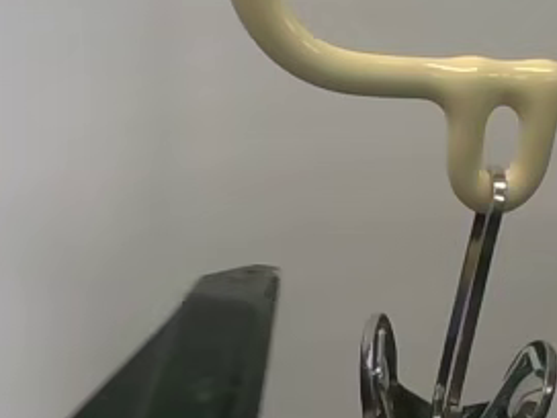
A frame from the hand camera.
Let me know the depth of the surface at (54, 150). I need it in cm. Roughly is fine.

62 centimetres

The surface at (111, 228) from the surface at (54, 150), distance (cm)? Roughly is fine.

7 centimetres

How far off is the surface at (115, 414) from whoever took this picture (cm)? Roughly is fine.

7 centimetres

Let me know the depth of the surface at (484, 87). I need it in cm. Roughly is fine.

15 centimetres

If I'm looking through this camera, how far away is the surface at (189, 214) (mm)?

647 millimetres

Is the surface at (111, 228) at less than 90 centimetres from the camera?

yes

